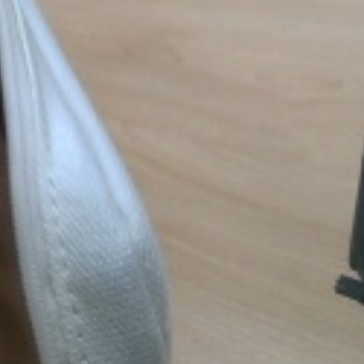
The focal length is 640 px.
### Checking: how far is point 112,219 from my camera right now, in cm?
Roughly 10.1 cm.

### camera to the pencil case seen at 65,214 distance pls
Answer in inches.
3.8 in, roughly.

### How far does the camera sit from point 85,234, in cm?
It's roughly 9.6 cm from the lens.

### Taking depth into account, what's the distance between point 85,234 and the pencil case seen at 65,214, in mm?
Around 4 mm, point to point.

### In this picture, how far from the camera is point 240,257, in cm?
It's 21.5 cm away.

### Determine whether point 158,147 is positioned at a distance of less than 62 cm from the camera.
yes

